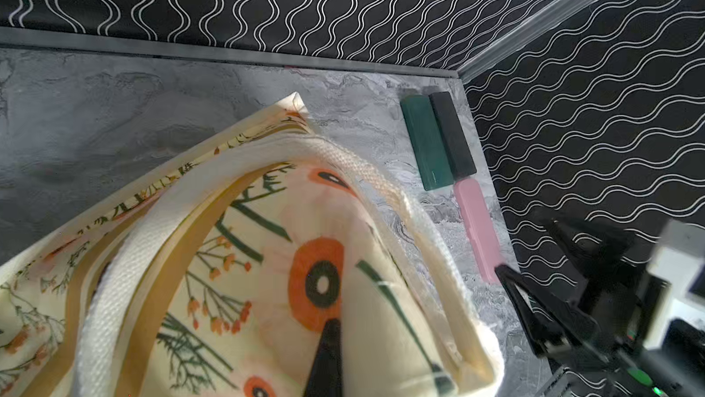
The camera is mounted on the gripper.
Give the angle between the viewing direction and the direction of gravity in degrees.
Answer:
34 degrees
